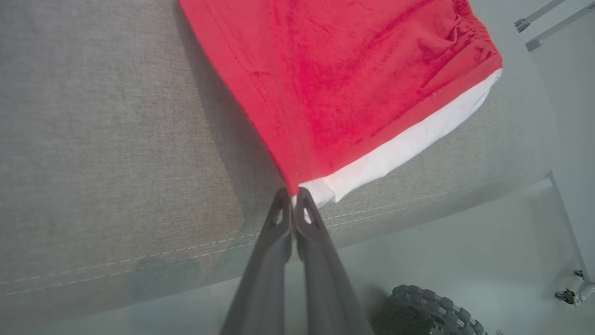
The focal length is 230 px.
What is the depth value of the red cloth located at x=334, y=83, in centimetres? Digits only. 16.6
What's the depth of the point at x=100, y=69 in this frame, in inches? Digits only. 4.6
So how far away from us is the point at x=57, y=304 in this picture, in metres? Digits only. 0.100
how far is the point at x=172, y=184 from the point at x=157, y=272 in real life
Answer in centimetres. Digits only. 4.8
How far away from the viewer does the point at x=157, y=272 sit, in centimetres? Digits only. 12.2
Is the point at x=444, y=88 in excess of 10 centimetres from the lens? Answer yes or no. Yes
